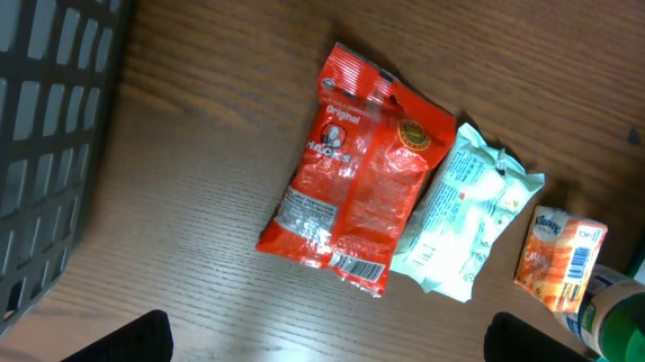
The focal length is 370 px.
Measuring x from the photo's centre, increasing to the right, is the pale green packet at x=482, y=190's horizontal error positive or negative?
Positive.

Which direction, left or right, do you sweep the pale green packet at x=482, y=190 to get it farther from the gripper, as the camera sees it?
Right.

